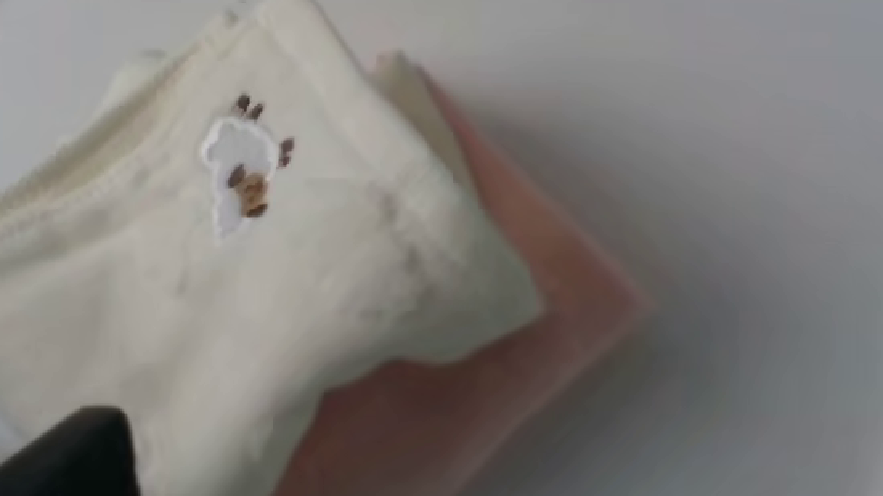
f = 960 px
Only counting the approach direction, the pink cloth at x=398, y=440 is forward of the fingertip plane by 134mm.
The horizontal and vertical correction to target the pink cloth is 26mm left and 101mm down.
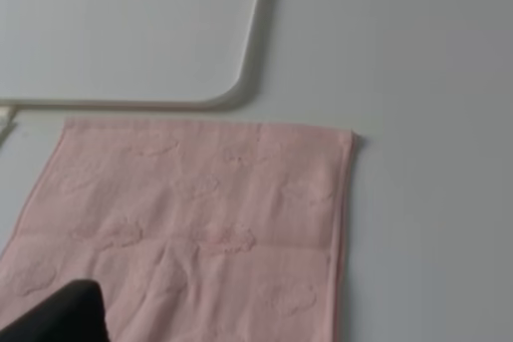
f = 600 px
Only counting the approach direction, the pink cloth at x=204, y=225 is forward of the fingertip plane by 276mm.
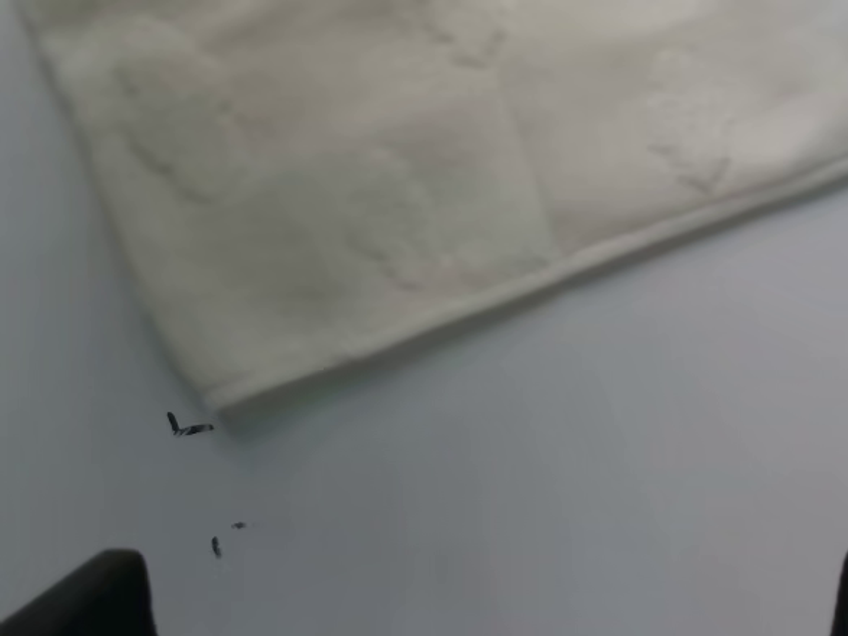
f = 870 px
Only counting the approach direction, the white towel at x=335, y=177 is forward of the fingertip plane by 140mm.
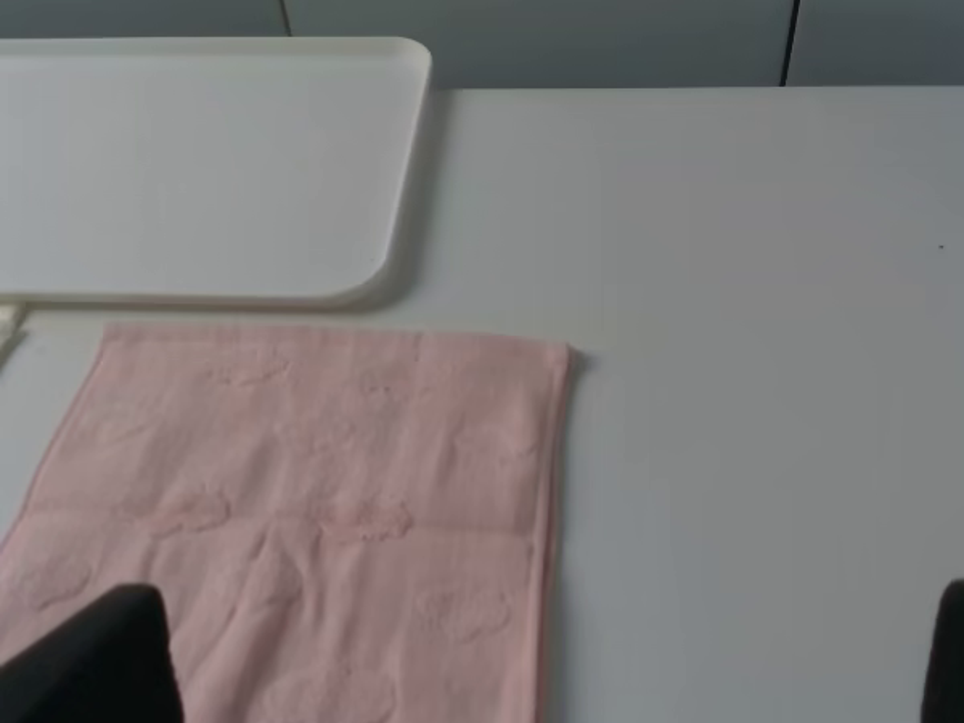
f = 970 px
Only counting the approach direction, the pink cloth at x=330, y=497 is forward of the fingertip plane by 276mm.
